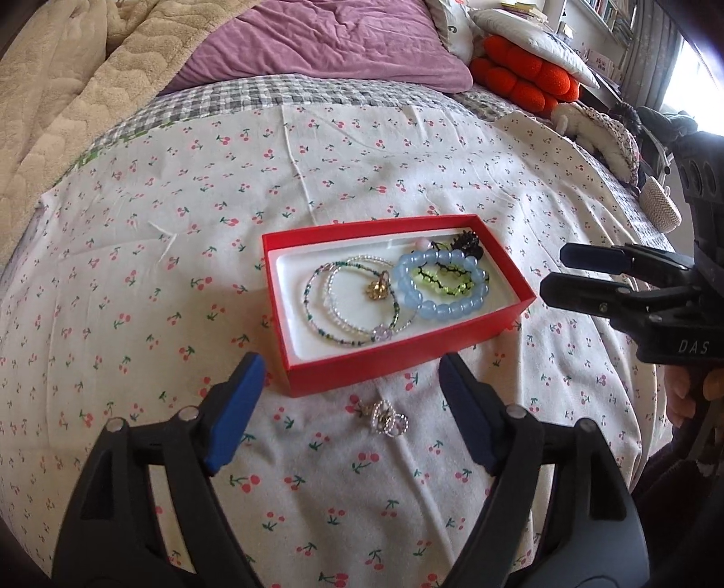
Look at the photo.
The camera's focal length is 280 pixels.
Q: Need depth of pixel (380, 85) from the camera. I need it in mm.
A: Approx. 464 mm
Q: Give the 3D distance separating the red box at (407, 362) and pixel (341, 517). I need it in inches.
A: Approx. 4.4 in
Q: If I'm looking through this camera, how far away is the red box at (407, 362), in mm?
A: Approx. 176 mm
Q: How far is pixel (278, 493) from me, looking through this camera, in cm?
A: Approx. 13.1 cm
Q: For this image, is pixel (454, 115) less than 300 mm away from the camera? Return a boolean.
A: False
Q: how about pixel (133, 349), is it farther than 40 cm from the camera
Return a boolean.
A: False
